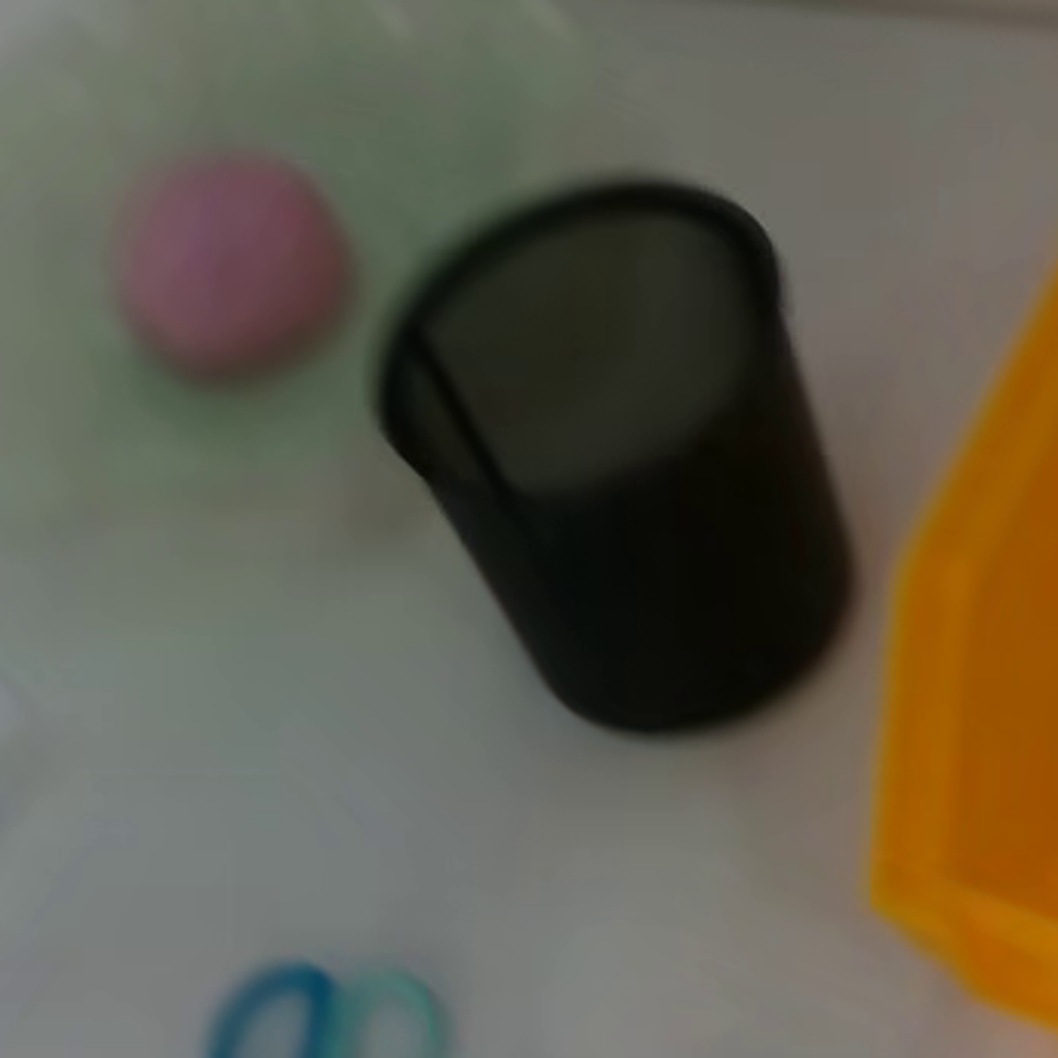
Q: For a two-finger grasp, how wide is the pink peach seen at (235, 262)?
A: 2.5 in.
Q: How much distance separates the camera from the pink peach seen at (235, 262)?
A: 19.4 in.
